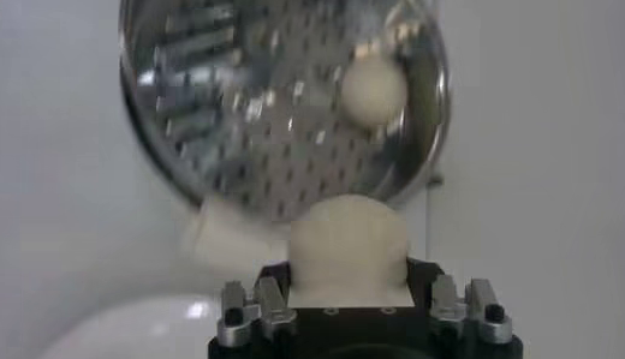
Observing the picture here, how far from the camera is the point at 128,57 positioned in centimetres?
28.3

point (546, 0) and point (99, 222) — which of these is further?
point (546, 0)

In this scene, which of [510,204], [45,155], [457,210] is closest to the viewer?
[45,155]

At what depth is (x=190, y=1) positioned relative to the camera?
37.6 cm

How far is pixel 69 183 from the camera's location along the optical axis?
1.450 feet

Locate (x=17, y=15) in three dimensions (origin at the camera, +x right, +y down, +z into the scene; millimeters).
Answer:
(-327, -183, 453)

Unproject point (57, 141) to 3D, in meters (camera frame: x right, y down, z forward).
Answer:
(-0.279, -0.042, 0.445)

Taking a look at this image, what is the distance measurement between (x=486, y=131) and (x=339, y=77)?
275 mm

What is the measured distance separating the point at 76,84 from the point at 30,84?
0.141 ft

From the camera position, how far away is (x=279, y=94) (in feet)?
1.30

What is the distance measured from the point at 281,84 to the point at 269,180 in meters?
0.10

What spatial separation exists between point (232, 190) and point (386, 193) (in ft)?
0.48

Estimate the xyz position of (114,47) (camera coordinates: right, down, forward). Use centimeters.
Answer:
(-23.7, -15.9, 48.6)

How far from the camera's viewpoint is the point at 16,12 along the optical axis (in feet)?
1.49

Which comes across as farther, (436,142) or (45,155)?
(45,155)

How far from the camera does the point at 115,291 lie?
0.44 meters

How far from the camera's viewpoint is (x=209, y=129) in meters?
0.36

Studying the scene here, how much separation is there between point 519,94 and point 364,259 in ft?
1.47

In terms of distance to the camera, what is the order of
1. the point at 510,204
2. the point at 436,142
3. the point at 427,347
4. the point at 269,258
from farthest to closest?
the point at 510,204, the point at 436,142, the point at 269,258, the point at 427,347

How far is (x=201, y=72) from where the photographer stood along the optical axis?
368mm

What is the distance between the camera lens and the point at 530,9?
54.2cm

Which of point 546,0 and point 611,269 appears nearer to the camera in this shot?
point 611,269

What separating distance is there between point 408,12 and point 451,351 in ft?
1.17
